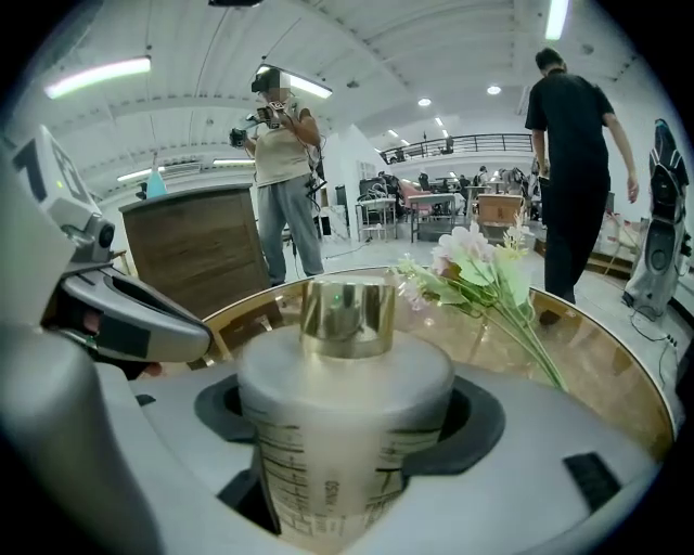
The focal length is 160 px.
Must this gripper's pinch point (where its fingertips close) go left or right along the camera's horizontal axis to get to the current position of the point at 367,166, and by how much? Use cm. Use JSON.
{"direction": "right", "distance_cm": 67.4}

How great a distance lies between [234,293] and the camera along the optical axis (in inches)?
23.03

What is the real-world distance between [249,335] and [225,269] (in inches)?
16.76

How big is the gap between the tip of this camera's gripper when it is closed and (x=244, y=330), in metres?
0.236

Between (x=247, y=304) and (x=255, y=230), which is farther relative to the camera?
(x=255, y=230)

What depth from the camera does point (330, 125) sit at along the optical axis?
9.687 ft

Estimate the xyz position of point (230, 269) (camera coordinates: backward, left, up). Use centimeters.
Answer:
(-56.0, 44.6, 1.2)

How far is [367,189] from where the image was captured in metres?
3.246

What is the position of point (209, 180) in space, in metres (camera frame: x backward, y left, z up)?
(-3.464, 3.830, 2.608)

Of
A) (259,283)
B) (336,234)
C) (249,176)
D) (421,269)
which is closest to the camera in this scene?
(421,269)

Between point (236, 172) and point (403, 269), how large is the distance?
19.074 feet

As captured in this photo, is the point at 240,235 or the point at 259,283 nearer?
the point at 240,235

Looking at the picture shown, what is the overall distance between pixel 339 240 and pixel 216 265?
3214 mm

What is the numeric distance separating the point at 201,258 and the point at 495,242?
3.080 meters

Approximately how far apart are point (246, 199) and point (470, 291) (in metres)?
0.732

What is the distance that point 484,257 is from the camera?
0.151 m

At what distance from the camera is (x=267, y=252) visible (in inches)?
45.06

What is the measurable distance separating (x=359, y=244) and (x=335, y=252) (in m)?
0.569

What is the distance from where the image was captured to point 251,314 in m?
0.274

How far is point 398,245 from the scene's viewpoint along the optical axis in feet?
8.337

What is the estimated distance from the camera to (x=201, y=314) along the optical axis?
49.6 centimetres

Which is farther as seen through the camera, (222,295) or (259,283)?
(259,283)

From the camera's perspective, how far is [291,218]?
102.2 cm

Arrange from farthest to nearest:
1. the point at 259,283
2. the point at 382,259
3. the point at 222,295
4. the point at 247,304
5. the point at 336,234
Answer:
the point at 336,234 → the point at 382,259 → the point at 259,283 → the point at 222,295 → the point at 247,304

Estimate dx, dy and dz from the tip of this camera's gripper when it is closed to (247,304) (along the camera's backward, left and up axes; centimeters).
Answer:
(-17.0, 17.5, -0.6)

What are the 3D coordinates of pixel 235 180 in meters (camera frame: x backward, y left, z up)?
(-3.986, 3.282, 2.767)

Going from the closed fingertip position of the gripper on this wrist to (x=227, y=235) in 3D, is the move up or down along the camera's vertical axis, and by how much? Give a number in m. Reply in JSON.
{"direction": "up", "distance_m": 0.192}
